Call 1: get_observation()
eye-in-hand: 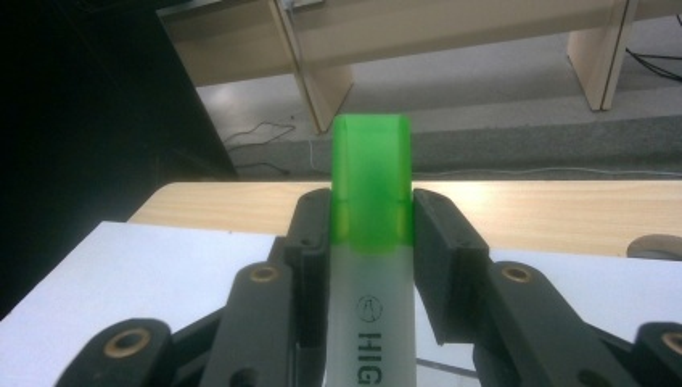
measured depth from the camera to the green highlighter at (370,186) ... 8.5 cm
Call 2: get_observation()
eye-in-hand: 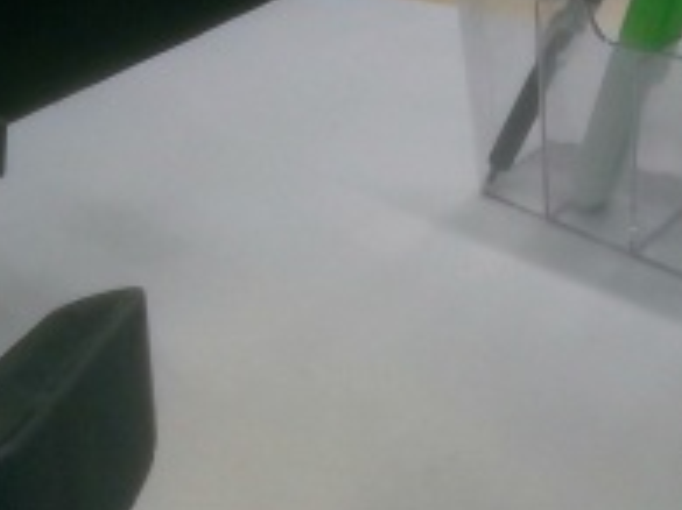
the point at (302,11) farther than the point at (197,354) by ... 30.8 cm
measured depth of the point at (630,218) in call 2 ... 28.8 cm
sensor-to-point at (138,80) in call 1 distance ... 108.9 cm
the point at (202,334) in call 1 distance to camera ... 6.2 cm
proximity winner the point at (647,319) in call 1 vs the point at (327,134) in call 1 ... The point at (647,319) in call 1
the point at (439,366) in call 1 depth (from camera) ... 20.6 cm
